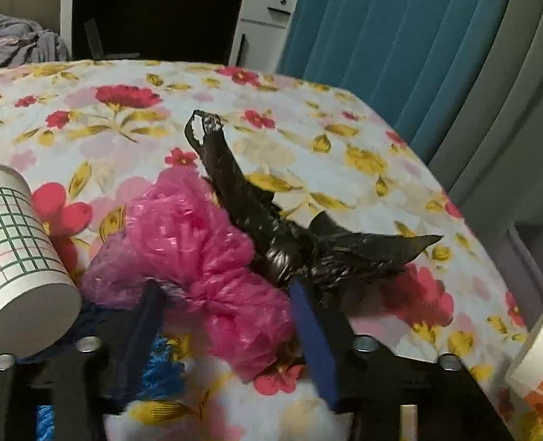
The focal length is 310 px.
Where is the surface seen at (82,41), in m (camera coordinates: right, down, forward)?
(-0.787, -0.783, 0.964)

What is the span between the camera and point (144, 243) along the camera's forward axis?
4.15 inches

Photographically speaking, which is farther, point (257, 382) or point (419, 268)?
point (419, 268)

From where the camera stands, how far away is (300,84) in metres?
0.466

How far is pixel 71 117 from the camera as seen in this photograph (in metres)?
0.248

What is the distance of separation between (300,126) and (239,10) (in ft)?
3.179

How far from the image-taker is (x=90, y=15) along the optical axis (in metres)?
0.954

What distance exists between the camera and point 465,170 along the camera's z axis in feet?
1.493

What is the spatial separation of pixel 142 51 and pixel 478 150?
55.85 inches

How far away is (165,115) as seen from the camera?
0.953ft

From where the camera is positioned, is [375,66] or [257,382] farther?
[375,66]

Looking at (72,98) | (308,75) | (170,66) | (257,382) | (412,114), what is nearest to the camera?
(257,382)

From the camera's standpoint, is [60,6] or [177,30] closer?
[60,6]

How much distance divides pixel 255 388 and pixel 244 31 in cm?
125.5

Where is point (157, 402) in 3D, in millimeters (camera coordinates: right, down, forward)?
(-50, 87, 118)

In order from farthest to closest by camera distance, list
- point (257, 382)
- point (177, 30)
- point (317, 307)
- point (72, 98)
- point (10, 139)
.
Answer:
point (177, 30)
point (72, 98)
point (10, 139)
point (257, 382)
point (317, 307)

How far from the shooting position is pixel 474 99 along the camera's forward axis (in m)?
0.419

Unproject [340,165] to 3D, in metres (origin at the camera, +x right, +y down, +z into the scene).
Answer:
(0.074, -0.058, 0.314)

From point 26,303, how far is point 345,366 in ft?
0.358

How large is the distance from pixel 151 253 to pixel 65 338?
0.241 feet

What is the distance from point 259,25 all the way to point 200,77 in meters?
0.892

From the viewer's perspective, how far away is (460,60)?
411mm

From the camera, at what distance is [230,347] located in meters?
0.120
